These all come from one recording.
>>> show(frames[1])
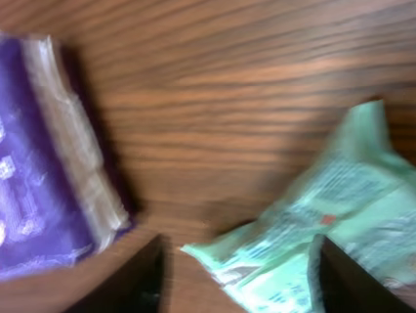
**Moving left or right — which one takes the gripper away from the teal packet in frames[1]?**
left

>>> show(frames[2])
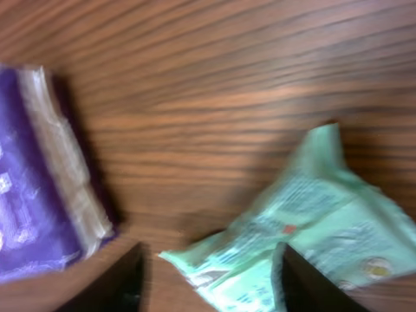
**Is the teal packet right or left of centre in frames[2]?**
right

